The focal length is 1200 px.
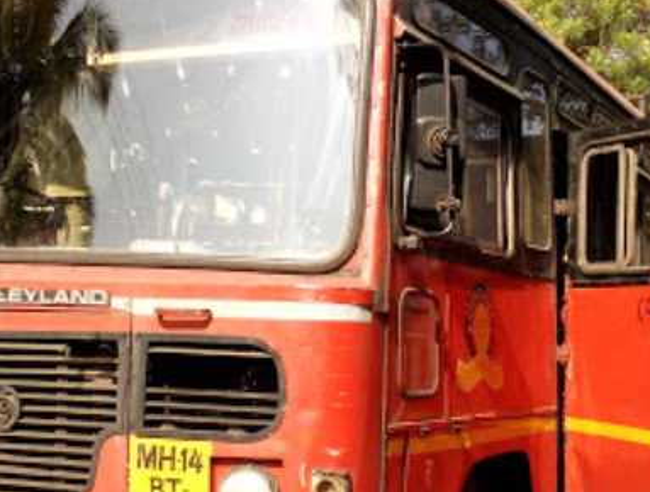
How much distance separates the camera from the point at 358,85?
12.6ft

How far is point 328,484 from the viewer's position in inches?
141

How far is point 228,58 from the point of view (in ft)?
13.0

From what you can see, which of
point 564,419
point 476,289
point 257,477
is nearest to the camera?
point 257,477

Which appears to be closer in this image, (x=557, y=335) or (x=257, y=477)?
(x=257, y=477)

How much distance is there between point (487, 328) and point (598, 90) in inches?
92.2

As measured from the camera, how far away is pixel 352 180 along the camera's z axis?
3.77 metres

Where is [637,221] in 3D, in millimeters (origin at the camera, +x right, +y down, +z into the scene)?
(1415, -111, 5460)

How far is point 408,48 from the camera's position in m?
3.95

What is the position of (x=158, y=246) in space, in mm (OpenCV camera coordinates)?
(-534, 3, 3851)

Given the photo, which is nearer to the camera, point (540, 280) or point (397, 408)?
point (397, 408)

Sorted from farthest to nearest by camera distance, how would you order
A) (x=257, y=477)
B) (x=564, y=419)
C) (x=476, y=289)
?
(x=564, y=419), (x=476, y=289), (x=257, y=477)

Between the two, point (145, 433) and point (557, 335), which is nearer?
point (145, 433)

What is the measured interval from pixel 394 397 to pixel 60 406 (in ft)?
3.50

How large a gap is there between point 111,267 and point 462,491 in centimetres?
155

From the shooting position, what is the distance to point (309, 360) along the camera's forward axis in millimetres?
3579

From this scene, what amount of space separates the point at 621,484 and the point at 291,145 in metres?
2.37

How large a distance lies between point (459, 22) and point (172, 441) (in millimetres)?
1952

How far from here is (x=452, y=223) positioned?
13.7 ft

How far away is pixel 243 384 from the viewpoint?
12.1 feet

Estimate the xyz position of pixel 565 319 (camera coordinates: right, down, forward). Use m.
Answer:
(1.14, 0.35, 5.70)

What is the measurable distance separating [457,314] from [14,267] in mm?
1583

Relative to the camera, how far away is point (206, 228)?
3.83m
